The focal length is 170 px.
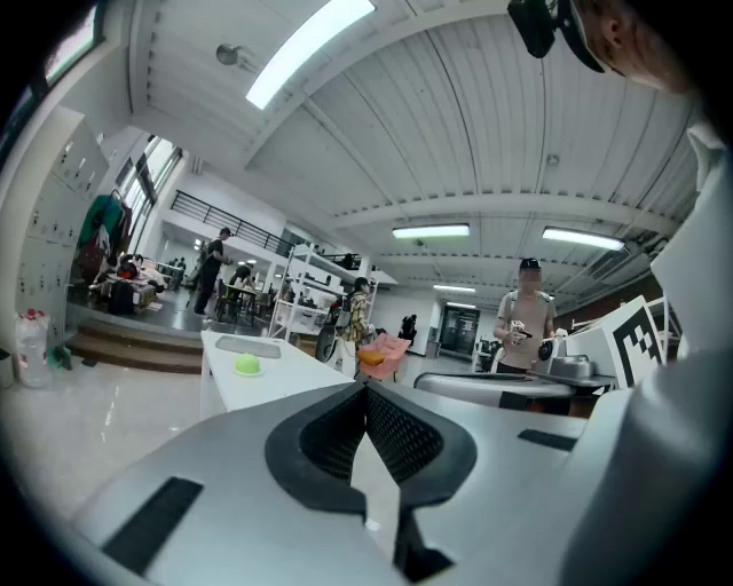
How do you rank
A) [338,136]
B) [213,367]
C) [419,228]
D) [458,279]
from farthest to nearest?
[458,279] → [419,228] → [338,136] → [213,367]

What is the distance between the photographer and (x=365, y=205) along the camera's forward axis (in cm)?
269.4

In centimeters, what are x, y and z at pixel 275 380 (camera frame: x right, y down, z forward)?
(-35.9, 35.1, 61.5)

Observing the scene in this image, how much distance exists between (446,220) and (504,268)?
7.171ft

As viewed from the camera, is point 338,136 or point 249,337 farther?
point 338,136

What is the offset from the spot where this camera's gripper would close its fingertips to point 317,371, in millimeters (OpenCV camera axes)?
(-253, 357, 745)

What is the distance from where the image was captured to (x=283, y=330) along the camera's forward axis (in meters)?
2.57

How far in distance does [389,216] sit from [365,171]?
0.81 m

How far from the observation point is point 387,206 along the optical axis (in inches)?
100.47

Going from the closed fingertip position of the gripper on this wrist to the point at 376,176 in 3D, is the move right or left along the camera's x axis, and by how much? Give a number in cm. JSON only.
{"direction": "right", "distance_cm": 14.7}

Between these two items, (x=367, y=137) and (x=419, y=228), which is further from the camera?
(x=419, y=228)

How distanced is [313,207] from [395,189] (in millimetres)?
1610

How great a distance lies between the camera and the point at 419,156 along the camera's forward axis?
1.55 m

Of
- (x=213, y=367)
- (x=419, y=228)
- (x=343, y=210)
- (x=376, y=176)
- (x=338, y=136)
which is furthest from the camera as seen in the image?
(x=343, y=210)

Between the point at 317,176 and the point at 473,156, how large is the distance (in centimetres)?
202.2

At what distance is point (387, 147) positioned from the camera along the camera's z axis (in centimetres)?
153.2

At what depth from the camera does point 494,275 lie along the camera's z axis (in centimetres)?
388.9

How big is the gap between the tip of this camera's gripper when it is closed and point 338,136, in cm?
220.6

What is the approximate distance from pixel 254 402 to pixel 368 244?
410.4cm

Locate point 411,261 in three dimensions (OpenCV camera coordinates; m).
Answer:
(1.199, -0.823, 4.255)

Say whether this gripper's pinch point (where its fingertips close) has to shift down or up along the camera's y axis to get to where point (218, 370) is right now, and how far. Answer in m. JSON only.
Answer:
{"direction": "down", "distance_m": 0.240}

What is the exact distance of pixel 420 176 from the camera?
1839 millimetres

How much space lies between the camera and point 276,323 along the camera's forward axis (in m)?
2.71

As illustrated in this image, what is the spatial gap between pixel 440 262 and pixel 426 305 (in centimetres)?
183.9

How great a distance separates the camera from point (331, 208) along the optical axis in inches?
117.60

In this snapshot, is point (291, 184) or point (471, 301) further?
point (471, 301)

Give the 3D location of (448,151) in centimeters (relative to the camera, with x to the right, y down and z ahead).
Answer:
(86.5, -146.9, 138.2)
